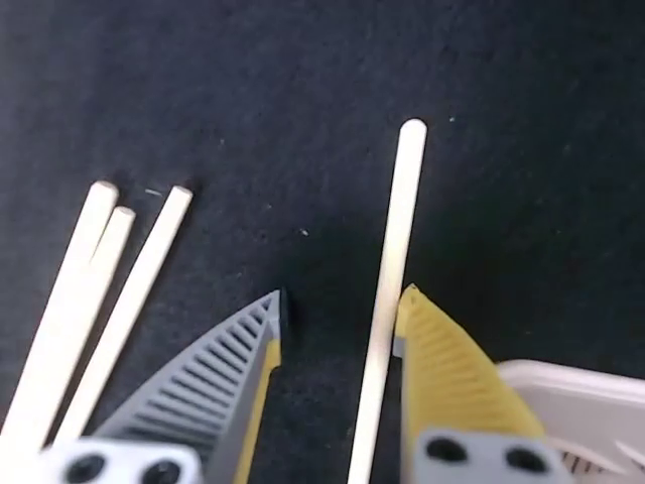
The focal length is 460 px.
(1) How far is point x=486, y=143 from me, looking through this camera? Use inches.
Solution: roughly 5.0 in
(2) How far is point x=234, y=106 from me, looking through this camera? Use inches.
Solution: roughly 4.9 in
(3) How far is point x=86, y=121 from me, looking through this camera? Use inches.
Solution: roughly 4.9 in
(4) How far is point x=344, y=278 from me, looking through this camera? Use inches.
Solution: roughly 5.5 in
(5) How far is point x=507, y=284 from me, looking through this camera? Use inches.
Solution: roughly 5.4 in
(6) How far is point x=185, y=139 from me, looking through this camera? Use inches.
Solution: roughly 5.0 in
